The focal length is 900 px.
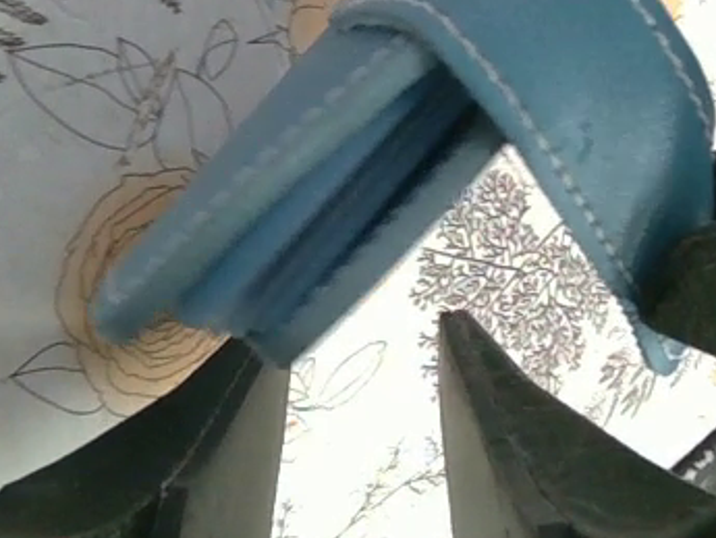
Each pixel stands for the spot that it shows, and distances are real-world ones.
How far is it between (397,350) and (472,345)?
0.069 m

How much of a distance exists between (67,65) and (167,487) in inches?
2.97

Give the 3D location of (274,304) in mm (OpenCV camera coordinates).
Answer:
(-9, 4, 102)

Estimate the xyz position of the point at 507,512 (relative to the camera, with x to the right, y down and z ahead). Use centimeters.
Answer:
(1.2, 1.9, 7.2)

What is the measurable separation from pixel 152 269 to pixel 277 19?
7.3 centimetres

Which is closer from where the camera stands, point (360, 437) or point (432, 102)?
point (432, 102)

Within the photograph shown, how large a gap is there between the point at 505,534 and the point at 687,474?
0.868 feet

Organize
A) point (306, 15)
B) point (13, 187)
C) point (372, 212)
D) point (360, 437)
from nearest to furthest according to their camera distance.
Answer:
point (372, 212)
point (13, 187)
point (306, 15)
point (360, 437)

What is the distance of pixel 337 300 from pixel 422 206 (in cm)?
1.5

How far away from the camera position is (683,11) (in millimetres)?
265

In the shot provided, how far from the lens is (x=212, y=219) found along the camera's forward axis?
0.306 ft

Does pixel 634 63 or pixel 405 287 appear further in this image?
pixel 405 287

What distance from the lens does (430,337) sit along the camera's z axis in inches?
7.80

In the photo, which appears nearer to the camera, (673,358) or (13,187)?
(673,358)

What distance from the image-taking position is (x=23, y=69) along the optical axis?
0.125 metres

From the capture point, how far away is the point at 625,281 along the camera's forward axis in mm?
95

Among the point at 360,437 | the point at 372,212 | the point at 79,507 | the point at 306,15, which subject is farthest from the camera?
the point at 360,437

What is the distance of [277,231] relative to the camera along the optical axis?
0.095 meters

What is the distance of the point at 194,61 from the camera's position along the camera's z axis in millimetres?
145

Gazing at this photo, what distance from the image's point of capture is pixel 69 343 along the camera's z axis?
0.448 feet

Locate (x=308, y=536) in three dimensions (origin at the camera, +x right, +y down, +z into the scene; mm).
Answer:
(-10, 53, 180)

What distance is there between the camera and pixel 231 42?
5.88 inches

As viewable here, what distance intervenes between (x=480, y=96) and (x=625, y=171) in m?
0.018
